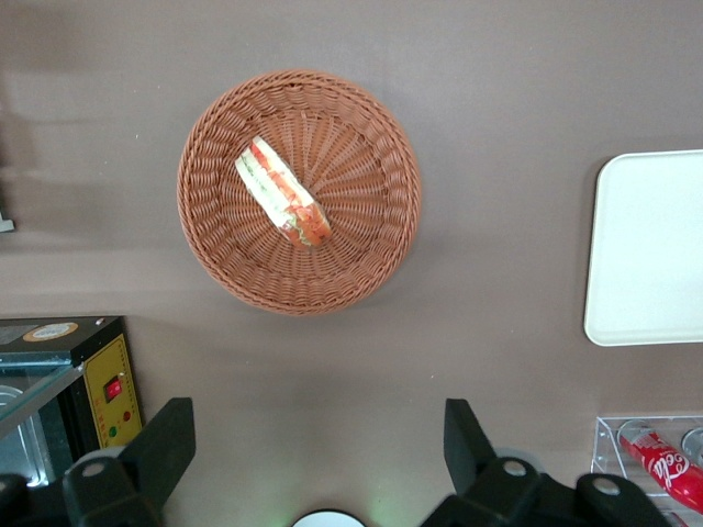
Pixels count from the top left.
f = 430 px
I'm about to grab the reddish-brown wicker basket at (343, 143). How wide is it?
Something like 29.1 cm.
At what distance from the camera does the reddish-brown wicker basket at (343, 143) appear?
Looks like 53.7 cm.
